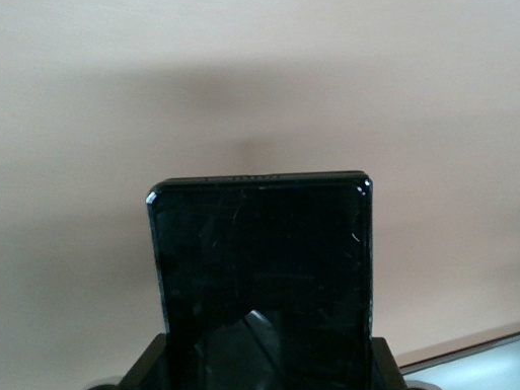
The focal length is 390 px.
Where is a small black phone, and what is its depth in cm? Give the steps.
Pixel: (265, 255)
Opposite edges: (163, 305), (370, 305)
Size in pixels = 370 - 163 = 207 px
Real size ≈ 7.0 cm
Distance = focal length × real size / size in pixels = 390 × 7.0 / 207 = 13.2 cm
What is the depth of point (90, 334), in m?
0.304
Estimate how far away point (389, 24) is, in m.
0.268
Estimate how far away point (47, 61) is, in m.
0.229
